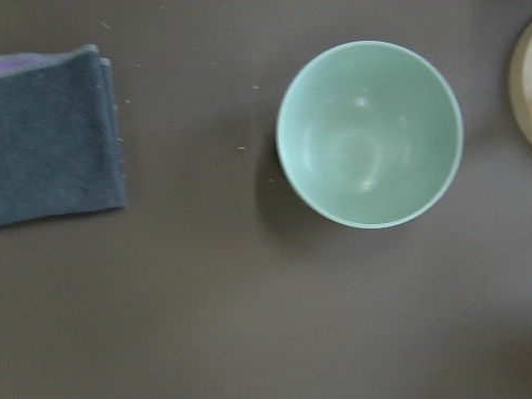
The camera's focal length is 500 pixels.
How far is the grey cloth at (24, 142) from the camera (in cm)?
38.8
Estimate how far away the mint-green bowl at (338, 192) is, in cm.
36.0
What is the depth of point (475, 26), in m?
0.419
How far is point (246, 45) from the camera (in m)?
0.400
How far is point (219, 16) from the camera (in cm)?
39.9
